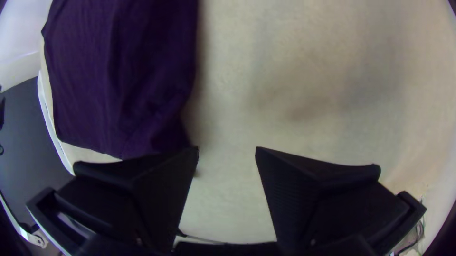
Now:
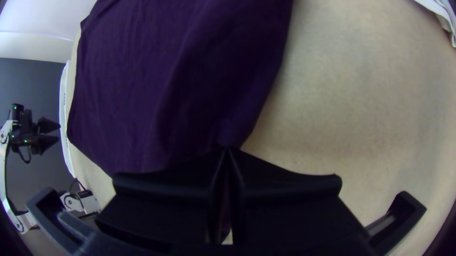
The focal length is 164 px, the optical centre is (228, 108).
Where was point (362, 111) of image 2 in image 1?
[277, 22]
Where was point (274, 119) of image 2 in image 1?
[195, 48]
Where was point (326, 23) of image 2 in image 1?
out of view
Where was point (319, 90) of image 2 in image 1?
[228, 13]
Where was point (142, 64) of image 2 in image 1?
[96, 42]
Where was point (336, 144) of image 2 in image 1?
[256, 57]
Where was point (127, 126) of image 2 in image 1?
[98, 98]
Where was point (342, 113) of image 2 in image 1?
[254, 28]
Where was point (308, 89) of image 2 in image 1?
[218, 16]
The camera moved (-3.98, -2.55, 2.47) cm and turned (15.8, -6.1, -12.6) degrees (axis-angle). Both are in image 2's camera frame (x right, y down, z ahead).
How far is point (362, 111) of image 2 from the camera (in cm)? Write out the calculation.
In image 1: (277, 22)
Lens distortion: too large to triangulate
Depth: about 9.0 cm
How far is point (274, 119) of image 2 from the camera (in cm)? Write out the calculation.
In image 1: (195, 48)
Lens distortion: small
Corrected for the turn = (195, 48) rotated by (-15.8, 6.1, 12.6) degrees = (222, 92)
Disparity in x = 222 - 274 = -52 px
Pixels from centre = 222 - 228 = -6 px
Depth = (focal length * move right - pixels from centre * move ahead) / disparity = (164 * (-3.98) - (-6) * 2.47) / (-52) = (-652.72 - (-14.82)) / (-52) = -637.9 / (-52) = 12.3 cm
